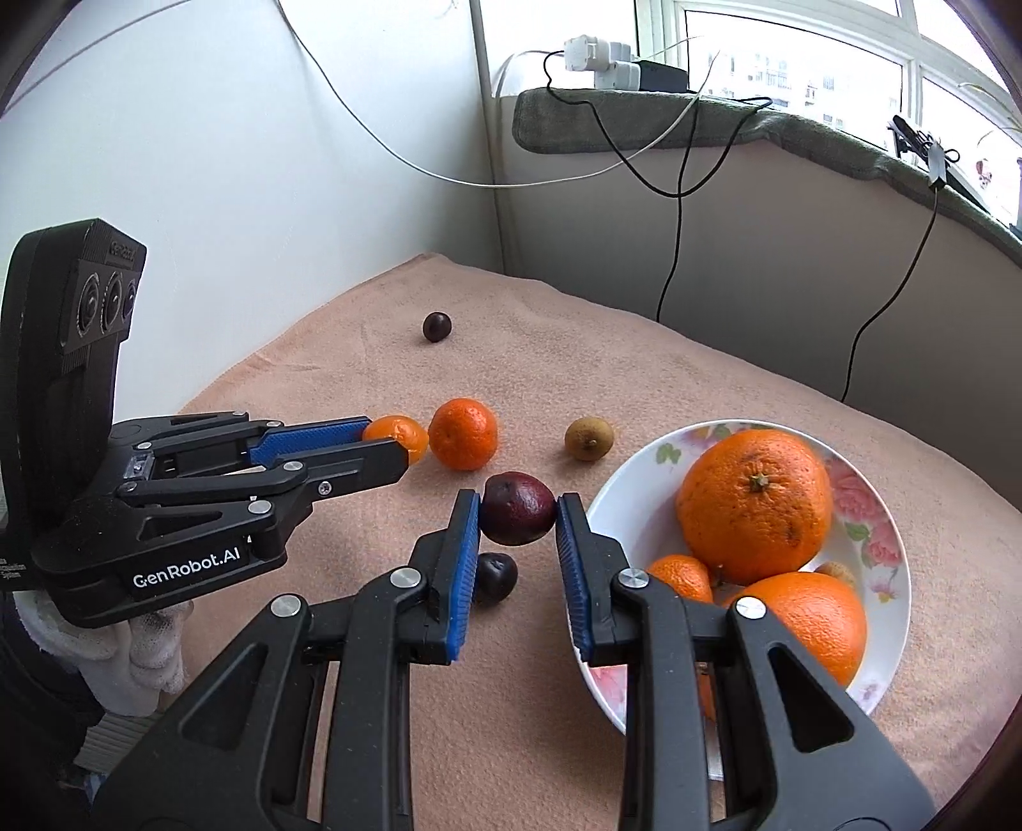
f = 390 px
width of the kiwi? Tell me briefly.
3cm wide.
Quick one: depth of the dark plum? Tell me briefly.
It's 11cm away.
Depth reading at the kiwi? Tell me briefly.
That's 21cm.
